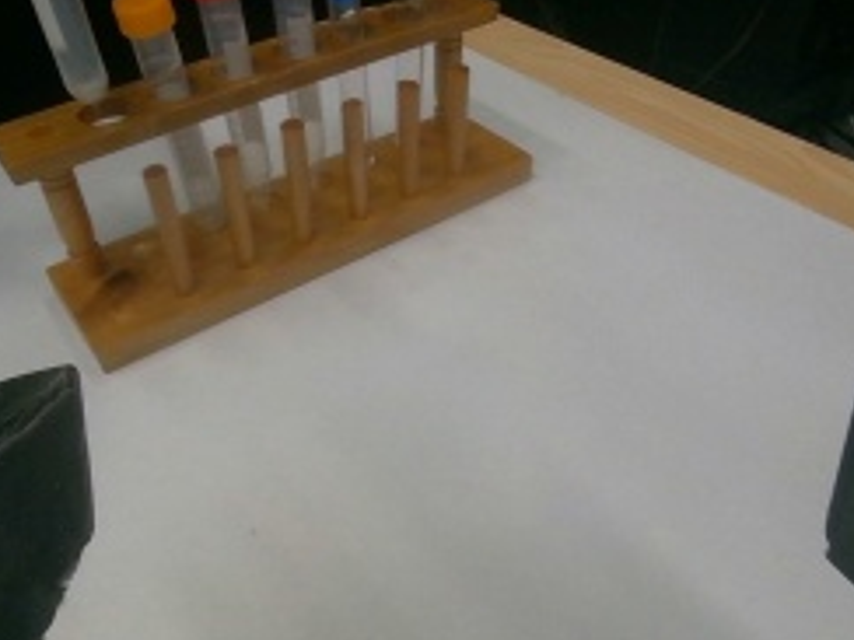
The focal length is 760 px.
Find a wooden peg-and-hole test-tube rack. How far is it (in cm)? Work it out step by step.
Pixel: (152, 285)
Endpoints: (64, 243), (465, 68)
Size in pixels = √((465 - 64)² + (243 - 68)²) = 438 px
Physical size ≈ 20.6 cm
Distance = focal length · physical size / size in pixels = 760 · 20.6 / 438 = 35.7 cm
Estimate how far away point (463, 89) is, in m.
0.38
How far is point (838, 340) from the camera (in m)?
0.31
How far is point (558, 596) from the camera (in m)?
0.24
